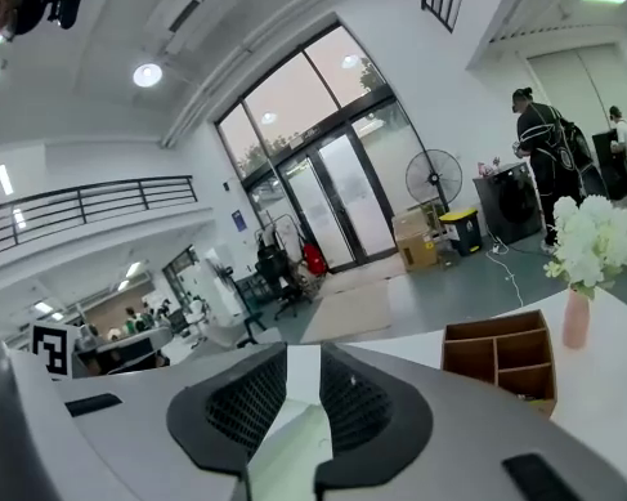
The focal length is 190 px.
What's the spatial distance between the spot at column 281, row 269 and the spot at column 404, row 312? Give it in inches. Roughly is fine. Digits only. 68
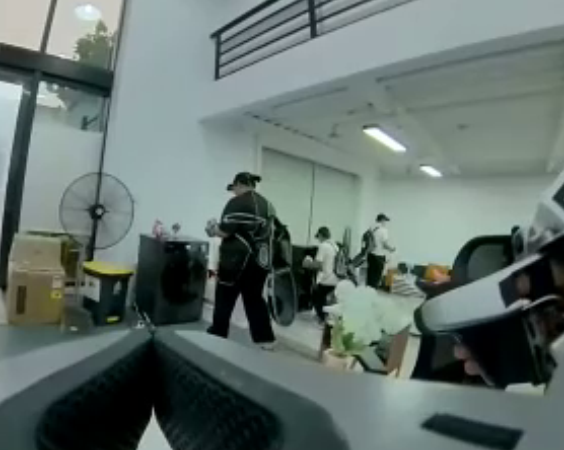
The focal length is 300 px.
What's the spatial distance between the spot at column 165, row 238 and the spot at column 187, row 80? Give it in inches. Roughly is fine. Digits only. 83
